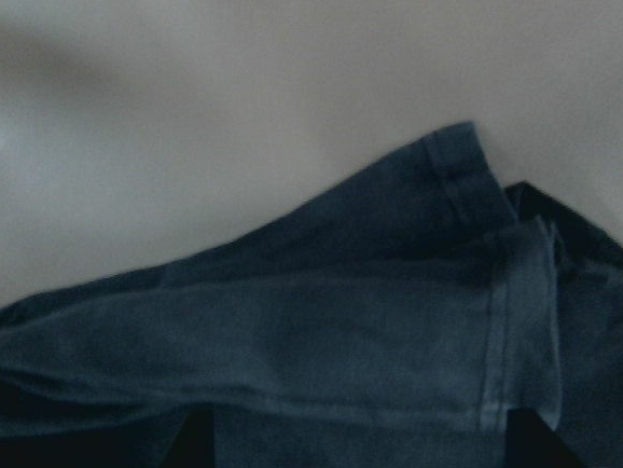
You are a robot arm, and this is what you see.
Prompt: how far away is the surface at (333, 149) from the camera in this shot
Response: 25.8 centimetres.

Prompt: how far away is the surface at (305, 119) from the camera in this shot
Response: 26.5 centimetres.

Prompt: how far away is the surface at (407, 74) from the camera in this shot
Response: 25.1 centimetres.

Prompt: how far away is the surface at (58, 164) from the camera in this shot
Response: 31.6 centimetres.

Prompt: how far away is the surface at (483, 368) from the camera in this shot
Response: 23.1 centimetres.

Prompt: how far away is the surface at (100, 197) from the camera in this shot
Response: 30.5 centimetres.

